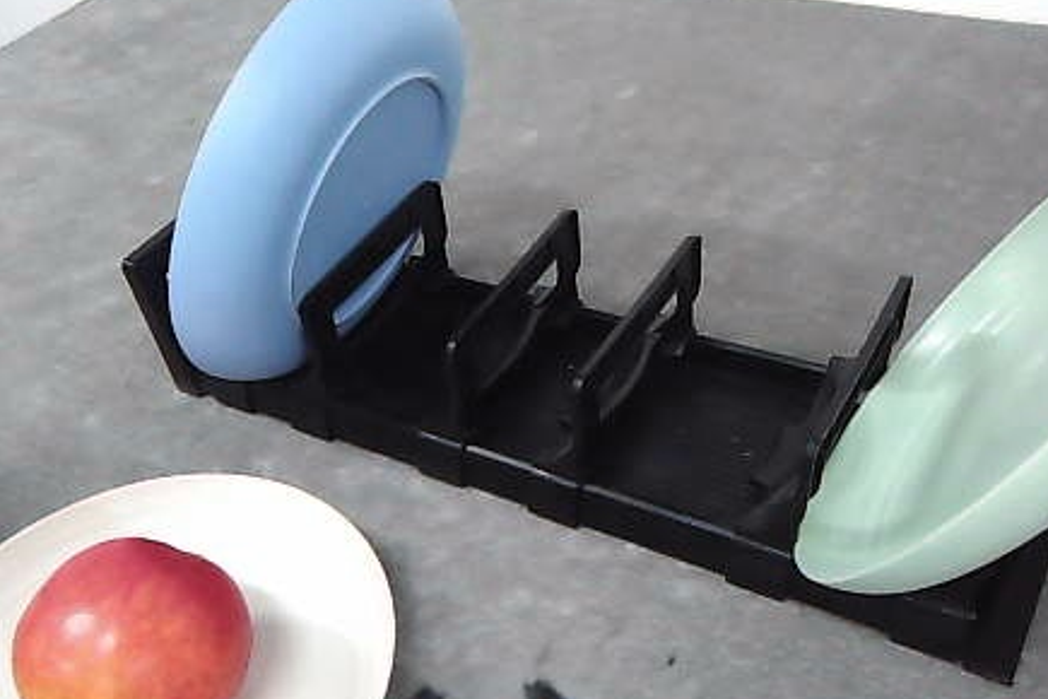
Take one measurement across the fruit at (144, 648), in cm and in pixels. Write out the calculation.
True span ~ 8.0 cm
Edges: (15, 681), (248, 623)
Span in pixels = sqrt((248 - 15)**2 + (681 - 623)**2) = 240 px
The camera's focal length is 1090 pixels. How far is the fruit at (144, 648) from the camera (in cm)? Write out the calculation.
Depth = focal length * true span / span in pixels = 1090 * 8.0 / 240 = 36.3 cm
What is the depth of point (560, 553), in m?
0.450
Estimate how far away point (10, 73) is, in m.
0.886
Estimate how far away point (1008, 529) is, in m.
0.291
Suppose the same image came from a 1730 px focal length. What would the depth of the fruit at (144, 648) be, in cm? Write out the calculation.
Depth = focal length * true span / span in pixels = 1730 * 8.0 / 240 = 57.7 cm
